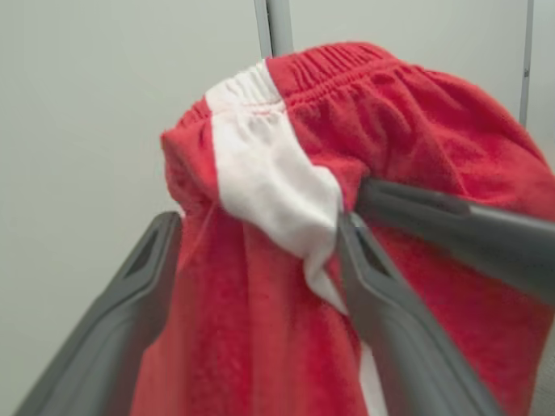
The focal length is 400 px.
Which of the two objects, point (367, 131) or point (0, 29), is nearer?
point (367, 131)

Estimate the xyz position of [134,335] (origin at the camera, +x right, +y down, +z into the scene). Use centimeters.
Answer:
(-2.8, 2.5, 7.7)

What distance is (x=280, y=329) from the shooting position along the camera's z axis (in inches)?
4.07

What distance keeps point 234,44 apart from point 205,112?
62.4 centimetres

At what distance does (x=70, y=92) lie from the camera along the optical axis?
539 mm

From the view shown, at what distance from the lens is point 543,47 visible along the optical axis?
4.026 ft

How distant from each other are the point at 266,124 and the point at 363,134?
0.03m

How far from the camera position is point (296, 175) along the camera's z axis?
106 millimetres

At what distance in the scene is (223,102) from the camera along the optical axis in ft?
0.37

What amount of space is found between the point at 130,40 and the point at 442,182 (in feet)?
1.90

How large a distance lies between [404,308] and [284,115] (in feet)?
0.20

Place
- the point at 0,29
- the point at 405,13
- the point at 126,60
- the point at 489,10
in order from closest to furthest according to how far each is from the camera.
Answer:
the point at 0,29 < the point at 126,60 < the point at 405,13 < the point at 489,10

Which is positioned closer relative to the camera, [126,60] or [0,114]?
[0,114]

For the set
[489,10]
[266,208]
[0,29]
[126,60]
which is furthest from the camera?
[489,10]

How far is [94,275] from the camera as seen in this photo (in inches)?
24.46

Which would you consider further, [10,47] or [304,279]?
[10,47]

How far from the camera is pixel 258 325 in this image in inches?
4.10

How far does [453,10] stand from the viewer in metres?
1.03

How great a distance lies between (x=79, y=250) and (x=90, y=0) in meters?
0.36

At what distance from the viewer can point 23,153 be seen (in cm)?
52.1

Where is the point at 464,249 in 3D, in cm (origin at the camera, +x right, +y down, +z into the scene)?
(5.1, 1.1, 10.9)

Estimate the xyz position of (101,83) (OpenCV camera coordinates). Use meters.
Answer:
(-0.255, -0.181, 0.560)

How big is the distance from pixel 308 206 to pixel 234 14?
2.162 feet
